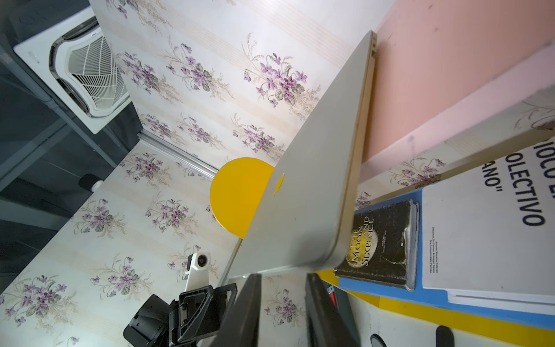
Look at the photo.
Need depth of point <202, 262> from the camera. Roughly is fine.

16 inches

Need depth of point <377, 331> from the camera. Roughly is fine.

20 inches

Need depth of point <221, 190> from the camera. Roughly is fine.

19 inches

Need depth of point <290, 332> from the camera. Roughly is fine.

29 inches

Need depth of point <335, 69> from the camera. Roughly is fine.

14 inches

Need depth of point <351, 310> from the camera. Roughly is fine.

23 inches

